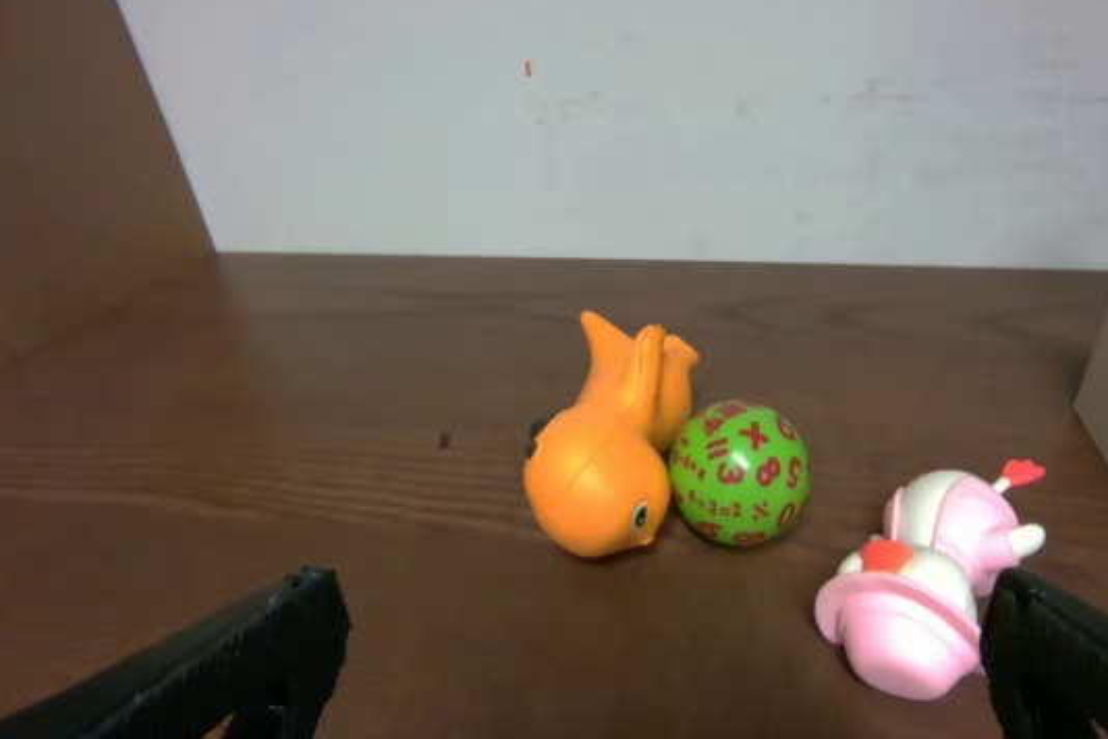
Query: Does a push to the left in the image carry the orange toy at pixel <594, 472> toward or away from the pink-and-white toy at pixel <893, 607>?
Result: away from
Query: After a left-right mirror of this image, would the pink-and-white toy at pixel <893, 607> sit in the left or right half?
Result: left
Query: On which side should I place a label so it stays clear of the green ball, left or right?
Result: left
Query: Suppose the wrist-camera picture is spun 180 degrees. Of the green ball or the pink-and-white toy at pixel <893, 607>, which ends up closer to the image's top?
Result: the pink-and-white toy
